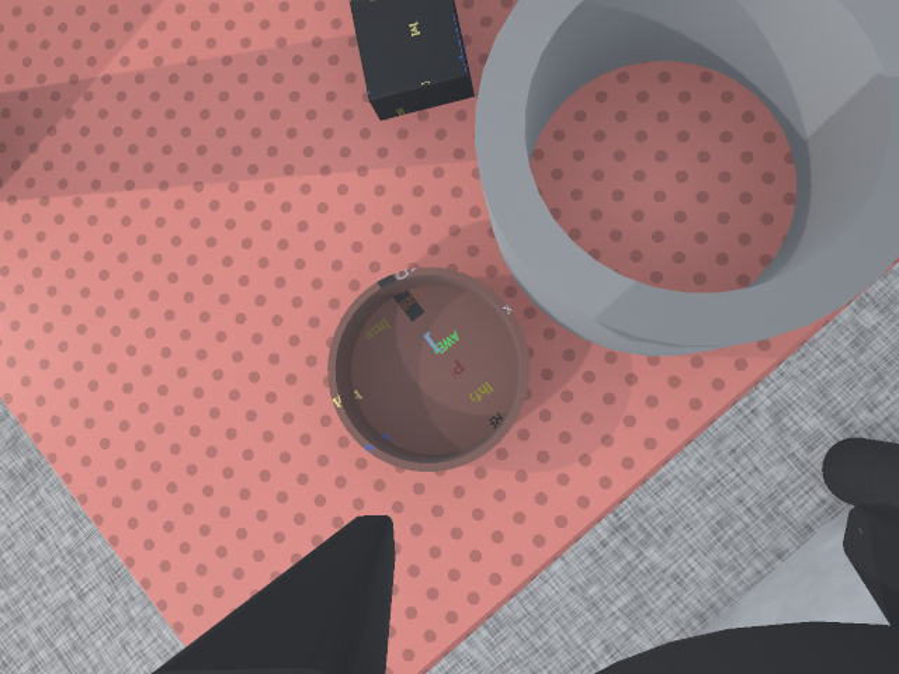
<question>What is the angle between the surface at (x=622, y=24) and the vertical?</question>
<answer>0°</answer>
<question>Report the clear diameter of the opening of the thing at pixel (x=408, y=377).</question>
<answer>0.051 meters</answer>
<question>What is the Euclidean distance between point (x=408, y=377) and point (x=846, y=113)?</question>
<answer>0.129 meters</answer>
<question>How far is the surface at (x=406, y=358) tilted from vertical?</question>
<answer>90°</answer>
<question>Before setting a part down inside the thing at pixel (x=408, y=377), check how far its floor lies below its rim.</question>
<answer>0.012 meters</answer>
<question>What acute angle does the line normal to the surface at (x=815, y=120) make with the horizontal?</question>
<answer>0°</answer>
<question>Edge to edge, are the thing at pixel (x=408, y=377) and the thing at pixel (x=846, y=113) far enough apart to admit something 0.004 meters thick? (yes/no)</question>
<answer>Yes</answer>
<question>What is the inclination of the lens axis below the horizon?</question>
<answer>82°</answer>
